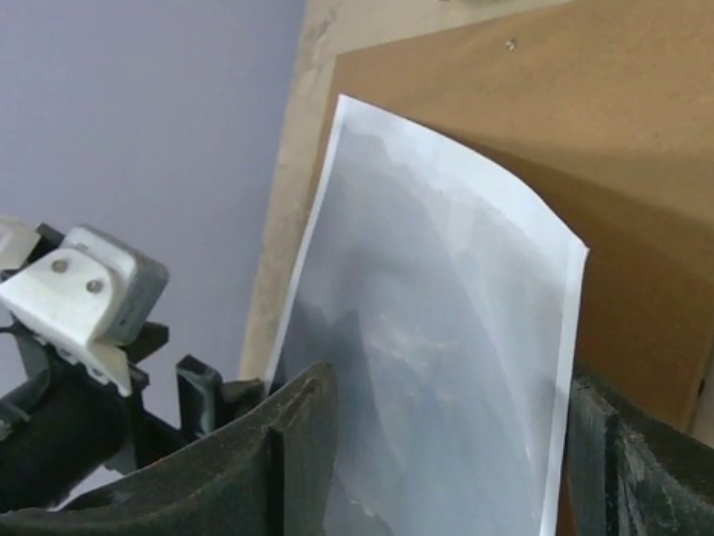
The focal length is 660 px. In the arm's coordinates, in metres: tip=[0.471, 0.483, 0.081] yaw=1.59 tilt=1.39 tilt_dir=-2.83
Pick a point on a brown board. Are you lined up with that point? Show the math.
Brown board: at (615, 92)
Spot straight below the gripper: (627, 403)
Gap right in the picture ≈ 0.010 m
Gap up in the picture ≈ 0.093 m
Picture right, in the arm's axes = (cos(yaw), sin(yaw)) = (cos(1.59), sin(1.59)) = (-0.019, 1.000)
Picture up, in the arm's axes = (-sin(yaw), cos(yaw)) = (-1.000, -0.019)
Move = gap right × picture right + gap up × picture up = 0.010 × (-0.019, 1.000) + 0.093 × (-1.000, -0.019) = (-0.093, 0.008) m
Target = tip + move = (0.471, 0.483) + (-0.093, 0.008) = (0.378, 0.491) m
Distance to move = √((-0.093)² + 0.008²) = 0.093 m
Lined up (within 0.02 m)? 0.093 ≥ 0.02, so no
